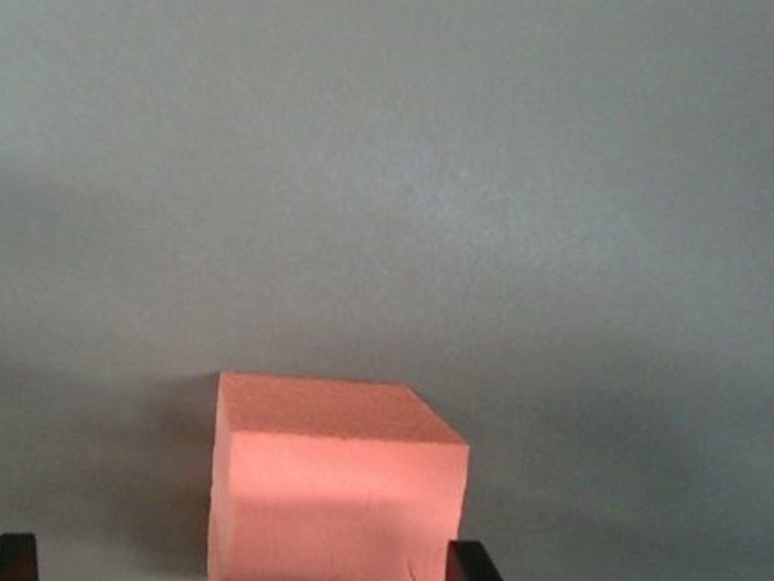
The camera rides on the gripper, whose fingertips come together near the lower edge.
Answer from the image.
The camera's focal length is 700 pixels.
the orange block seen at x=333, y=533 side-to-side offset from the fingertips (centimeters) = 2.1 to the right
